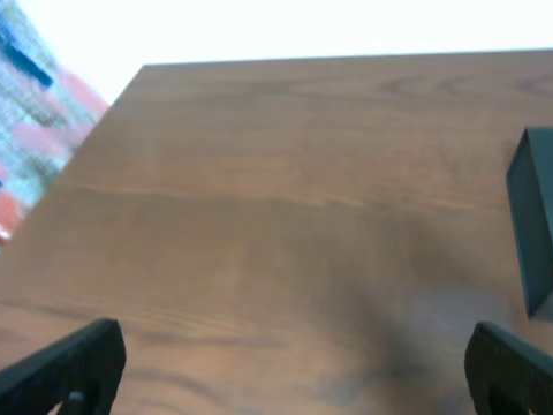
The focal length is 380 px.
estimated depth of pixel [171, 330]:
16.2 inches
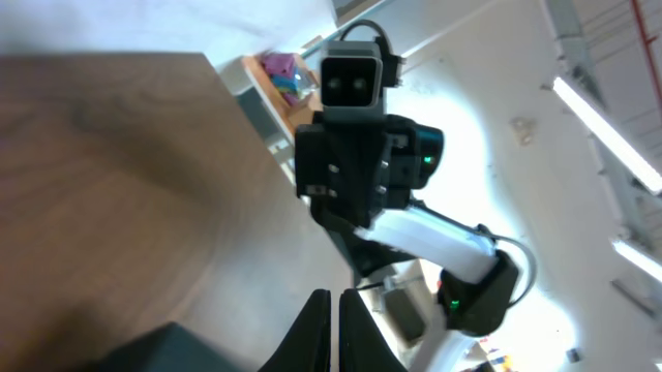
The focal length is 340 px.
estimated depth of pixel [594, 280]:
156.0 inches
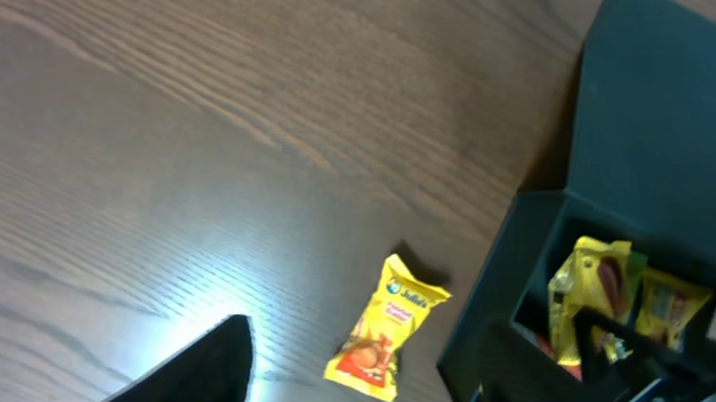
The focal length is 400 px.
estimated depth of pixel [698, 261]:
11.7 inches
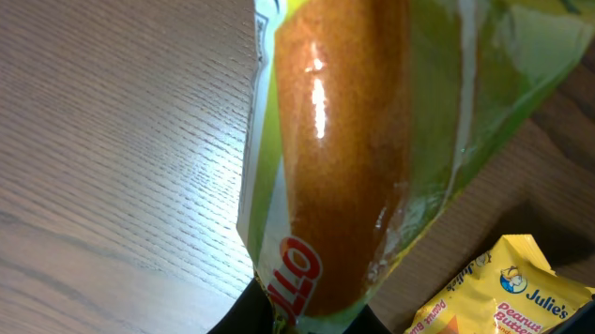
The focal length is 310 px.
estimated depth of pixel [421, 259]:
7.4 inches
